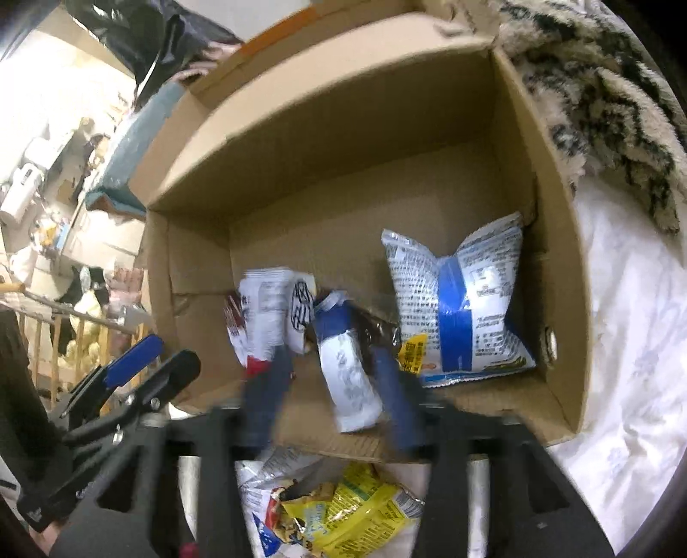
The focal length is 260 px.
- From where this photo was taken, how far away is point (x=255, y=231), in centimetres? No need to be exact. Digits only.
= 26
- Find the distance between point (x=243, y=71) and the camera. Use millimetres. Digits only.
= 215
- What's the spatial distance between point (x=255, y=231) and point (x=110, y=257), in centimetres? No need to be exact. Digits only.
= 245
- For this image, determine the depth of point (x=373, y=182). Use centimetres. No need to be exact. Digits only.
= 20
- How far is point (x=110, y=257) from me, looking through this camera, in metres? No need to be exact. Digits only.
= 1.75
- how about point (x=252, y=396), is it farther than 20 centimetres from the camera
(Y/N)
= N.
